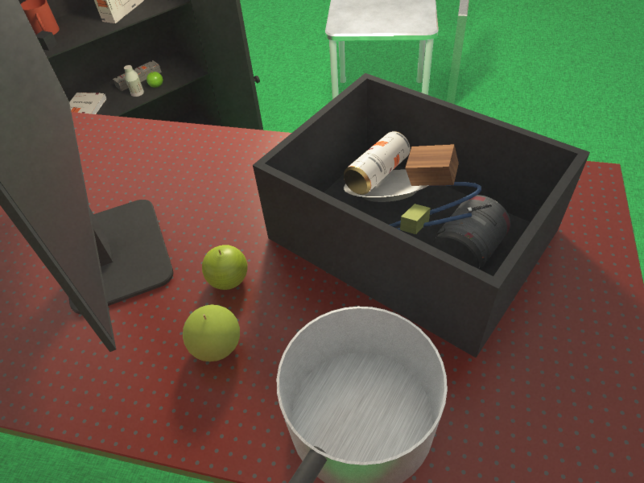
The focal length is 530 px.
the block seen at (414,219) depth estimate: 0.786 m
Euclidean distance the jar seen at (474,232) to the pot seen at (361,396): 0.295 m
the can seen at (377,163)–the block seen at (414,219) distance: 0.126 m
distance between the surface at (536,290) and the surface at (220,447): 0.524 m
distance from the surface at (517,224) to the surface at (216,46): 1.468 m
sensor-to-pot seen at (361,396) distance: 0.722 m
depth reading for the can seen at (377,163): 0.854 m
